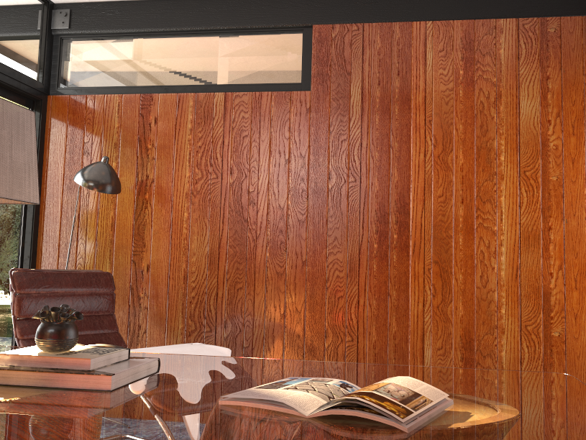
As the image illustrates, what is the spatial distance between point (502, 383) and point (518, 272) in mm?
1923

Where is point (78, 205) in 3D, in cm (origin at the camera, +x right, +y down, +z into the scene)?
(-133, -9, 399)

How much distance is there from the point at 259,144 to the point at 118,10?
1.28m

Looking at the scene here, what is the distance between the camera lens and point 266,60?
3.87m

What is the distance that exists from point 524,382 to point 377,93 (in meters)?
2.32

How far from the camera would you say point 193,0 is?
3.95 m

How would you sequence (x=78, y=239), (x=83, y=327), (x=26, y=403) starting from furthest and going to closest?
(x=78, y=239)
(x=83, y=327)
(x=26, y=403)

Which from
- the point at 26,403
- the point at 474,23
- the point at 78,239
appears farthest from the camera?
the point at 78,239

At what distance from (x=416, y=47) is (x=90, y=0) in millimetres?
2085

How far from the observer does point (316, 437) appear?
112 cm

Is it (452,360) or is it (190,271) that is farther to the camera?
(190,271)

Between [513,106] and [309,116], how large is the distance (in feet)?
3.82

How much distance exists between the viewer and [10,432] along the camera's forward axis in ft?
3.68

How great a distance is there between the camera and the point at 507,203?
3510 millimetres

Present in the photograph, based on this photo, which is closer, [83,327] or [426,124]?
[83,327]

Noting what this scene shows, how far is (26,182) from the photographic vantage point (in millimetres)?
1852

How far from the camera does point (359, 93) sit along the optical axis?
371 centimetres

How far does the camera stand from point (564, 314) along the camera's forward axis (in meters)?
3.41

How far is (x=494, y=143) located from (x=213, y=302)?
1.86 meters

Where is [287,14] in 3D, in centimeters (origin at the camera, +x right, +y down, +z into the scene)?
(-3, -124, 383)

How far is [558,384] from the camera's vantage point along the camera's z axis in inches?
66.4

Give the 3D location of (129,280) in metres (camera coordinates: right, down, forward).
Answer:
(-0.98, 0.36, 3.89)

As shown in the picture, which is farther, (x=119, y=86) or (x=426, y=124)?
(x=119, y=86)
